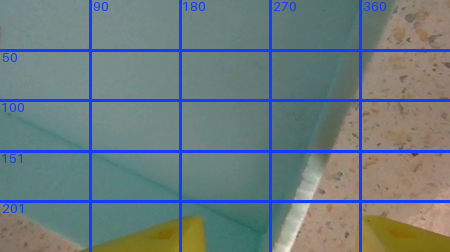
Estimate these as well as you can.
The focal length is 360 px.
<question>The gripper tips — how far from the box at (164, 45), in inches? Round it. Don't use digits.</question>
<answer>three inches</answer>
